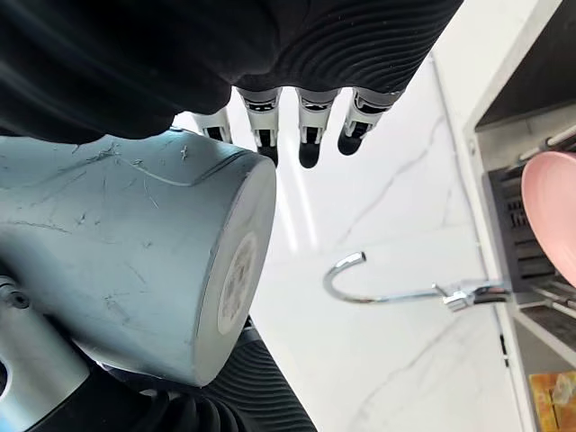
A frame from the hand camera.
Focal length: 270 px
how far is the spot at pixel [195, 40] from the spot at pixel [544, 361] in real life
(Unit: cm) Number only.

68

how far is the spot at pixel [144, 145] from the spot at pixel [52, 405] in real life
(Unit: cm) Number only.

9

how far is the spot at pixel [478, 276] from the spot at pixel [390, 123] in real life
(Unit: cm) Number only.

40

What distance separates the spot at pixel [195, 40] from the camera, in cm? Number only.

5

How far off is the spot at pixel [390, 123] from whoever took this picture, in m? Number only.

0.65

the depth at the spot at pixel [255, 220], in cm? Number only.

12

